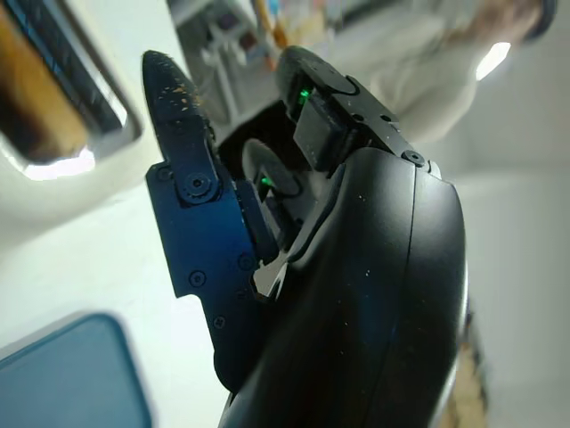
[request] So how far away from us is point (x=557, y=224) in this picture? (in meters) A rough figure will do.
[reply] I'd say 2.20 meters.
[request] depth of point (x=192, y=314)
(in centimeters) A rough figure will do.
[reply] Point (x=192, y=314) sits about 39 centimeters away.
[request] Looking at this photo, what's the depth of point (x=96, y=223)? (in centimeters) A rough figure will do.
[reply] 30 centimeters.
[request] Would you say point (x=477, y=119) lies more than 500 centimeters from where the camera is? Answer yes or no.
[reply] No
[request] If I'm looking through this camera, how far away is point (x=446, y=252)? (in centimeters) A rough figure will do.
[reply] It's about 6 centimeters away.
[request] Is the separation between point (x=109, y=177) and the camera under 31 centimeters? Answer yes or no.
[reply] Yes
